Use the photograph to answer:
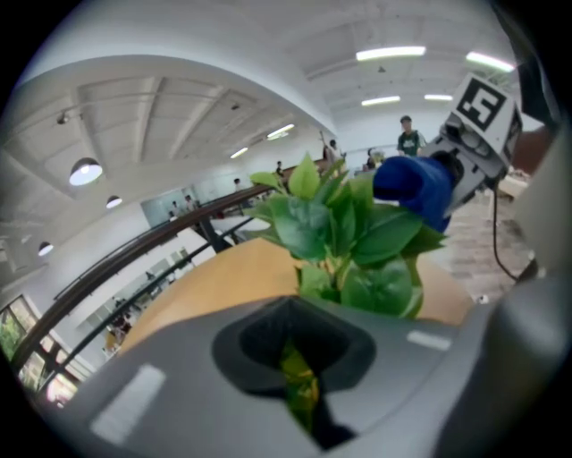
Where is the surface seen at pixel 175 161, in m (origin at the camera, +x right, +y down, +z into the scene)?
(-3.804, -2.346, 3.504)

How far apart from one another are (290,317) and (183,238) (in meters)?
4.547

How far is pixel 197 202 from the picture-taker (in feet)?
14.138

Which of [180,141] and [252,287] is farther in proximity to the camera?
[180,141]

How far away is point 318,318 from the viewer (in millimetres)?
71

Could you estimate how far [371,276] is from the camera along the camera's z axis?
0.300ft

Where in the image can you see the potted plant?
(346, 235)

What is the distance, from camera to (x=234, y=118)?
2.839 metres

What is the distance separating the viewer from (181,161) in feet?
12.039

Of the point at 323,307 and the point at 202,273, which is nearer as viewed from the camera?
the point at 323,307

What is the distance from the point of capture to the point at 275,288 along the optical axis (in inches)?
13.98

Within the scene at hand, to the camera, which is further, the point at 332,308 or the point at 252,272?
the point at 252,272

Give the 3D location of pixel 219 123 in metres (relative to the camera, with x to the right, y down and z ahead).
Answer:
(-1.838, -2.882, 2.851)

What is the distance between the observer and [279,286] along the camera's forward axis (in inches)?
14.14

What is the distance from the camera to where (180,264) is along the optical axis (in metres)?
0.652

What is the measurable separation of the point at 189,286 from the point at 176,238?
428.5cm

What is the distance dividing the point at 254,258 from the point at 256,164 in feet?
17.247

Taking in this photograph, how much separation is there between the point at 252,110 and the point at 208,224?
3614 mm
